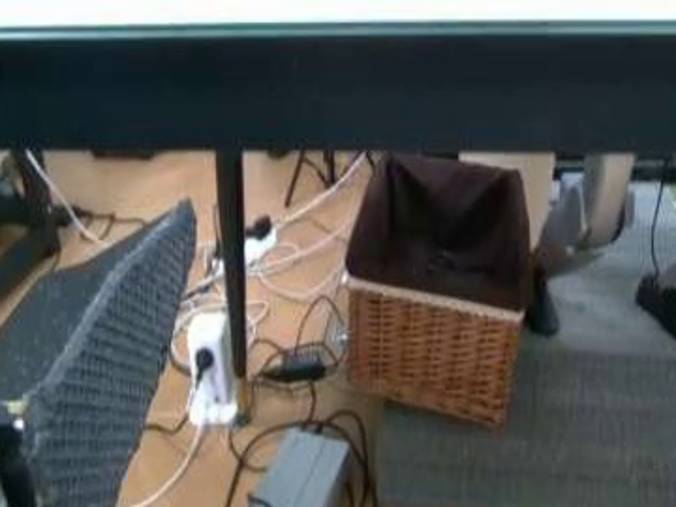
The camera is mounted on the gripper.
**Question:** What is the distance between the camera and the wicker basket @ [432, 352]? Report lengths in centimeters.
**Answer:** 106.5 cm

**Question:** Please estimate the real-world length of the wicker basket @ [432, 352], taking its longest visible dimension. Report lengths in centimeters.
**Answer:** 28.7 cm

